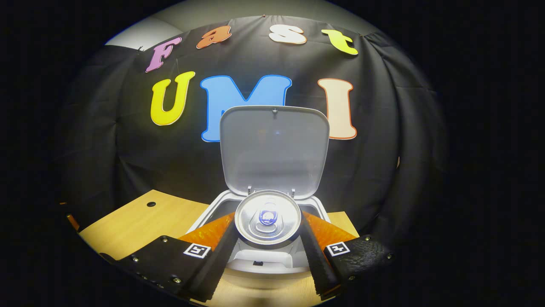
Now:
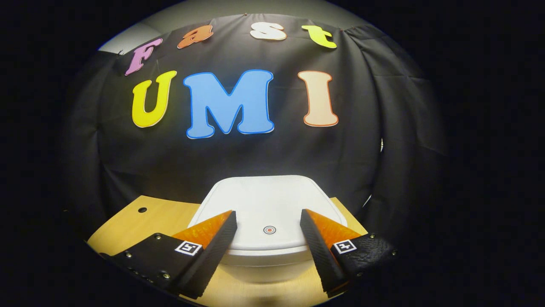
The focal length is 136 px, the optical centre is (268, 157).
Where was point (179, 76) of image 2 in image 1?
[197, 77]
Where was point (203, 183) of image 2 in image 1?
[216, 185]
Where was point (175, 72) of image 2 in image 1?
[193, 73]
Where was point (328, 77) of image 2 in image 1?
[349, 86]
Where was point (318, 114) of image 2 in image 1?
[337, 126]
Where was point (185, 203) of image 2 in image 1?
[194, 202]
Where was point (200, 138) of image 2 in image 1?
[214, 142]
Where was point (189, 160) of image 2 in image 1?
[202, 162]
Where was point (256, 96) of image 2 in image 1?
[273, 103]
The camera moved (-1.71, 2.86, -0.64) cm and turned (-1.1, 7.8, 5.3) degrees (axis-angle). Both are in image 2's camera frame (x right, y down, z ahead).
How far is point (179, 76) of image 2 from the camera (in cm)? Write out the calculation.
Match in image 1: (197, 77)
Lens distortion: too large to triangulate
Depth by eye ≈ 39.5 cm
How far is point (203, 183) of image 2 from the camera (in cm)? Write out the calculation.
Match in image 1: (216, 185)
Lens distortion: too large to triangulate
Depth by eye ≈ 54.1 cm
